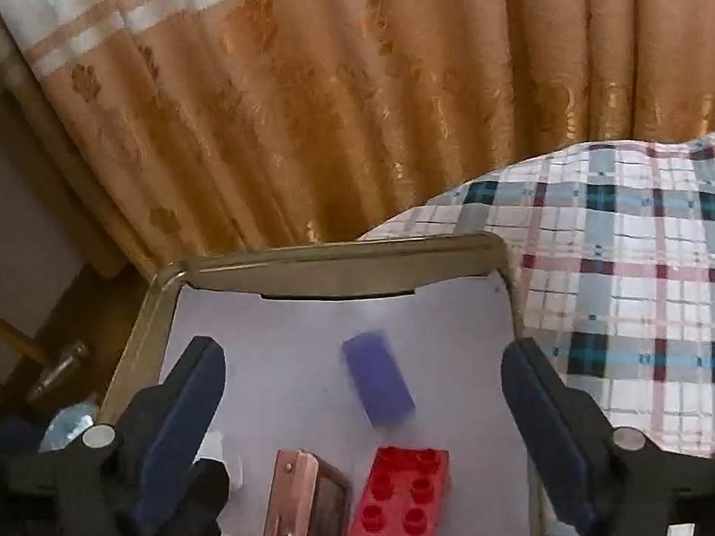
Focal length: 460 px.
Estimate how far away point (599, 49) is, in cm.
39.1
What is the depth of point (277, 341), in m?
0.24
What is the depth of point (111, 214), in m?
1.00
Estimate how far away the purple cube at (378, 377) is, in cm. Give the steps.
Real span ≈ 2.1 cm
Edges: (355, 387), (398, 369)
Apparent span = sqrt((398 - 355)^2 + (387 - 369)^2) = 47 px
Distance from the camera = focal length * real span / apparent span = 460 * 2.1 / 47 = 20.6 cm
